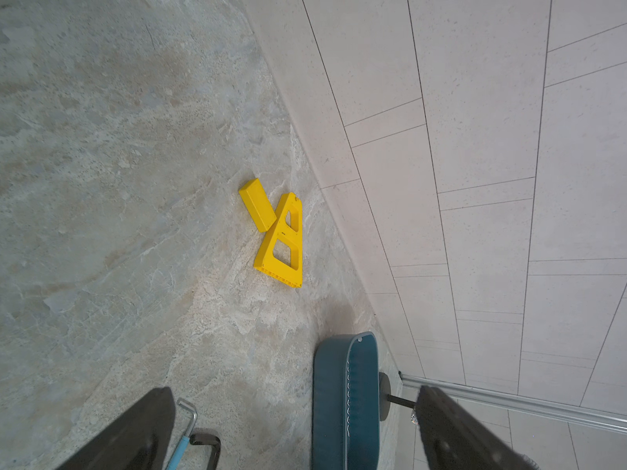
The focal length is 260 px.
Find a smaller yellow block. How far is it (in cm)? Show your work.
Position in the image: (254, 196)
Endpoints: (247, 183), (269, 227)
Size in pixels = sqrt((269 - 247)**2 + (227 - 183)**2) = 49 px
Physical size ~ 6.1 cm
Distance = focal length * physical size / size in pixels = 260 * 6.1 / 49 = 32.4 cm
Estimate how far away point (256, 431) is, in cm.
32.4
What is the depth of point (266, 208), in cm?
34.4
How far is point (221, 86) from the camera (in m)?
0.314
